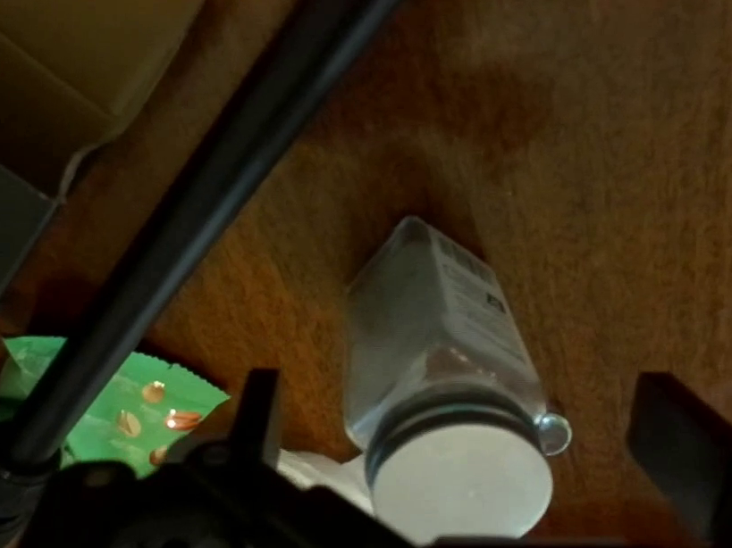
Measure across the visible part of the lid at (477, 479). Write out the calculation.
Physical size: about 4.3 cm
Endpoints: (371, 488), (551, 474)
Size in pixels = sqrt((551 - 371)^2 + (488 - 474)^2) = 181 px
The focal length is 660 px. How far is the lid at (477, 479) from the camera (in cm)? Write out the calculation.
Distance = focal length * physical size / size in pixels = 660 * 4.3 / 181 = 15.7 cm
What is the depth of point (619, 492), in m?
0.296
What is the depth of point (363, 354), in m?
0.194
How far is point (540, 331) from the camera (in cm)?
25.2
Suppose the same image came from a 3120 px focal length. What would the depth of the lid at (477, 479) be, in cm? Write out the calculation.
Distance = focal length * physical size / size in pixels = 3120 * 4.3 / 181 = 74.1 cm
